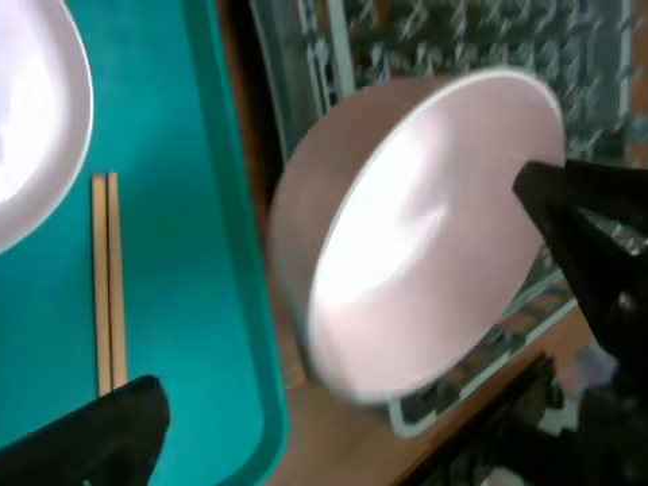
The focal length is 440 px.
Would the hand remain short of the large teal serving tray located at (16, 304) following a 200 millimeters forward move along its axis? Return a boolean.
false
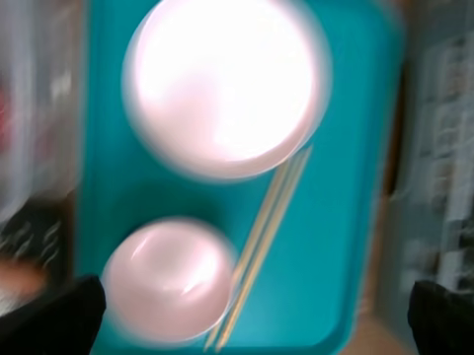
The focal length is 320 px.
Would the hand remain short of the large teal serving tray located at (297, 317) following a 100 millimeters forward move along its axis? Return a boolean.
true
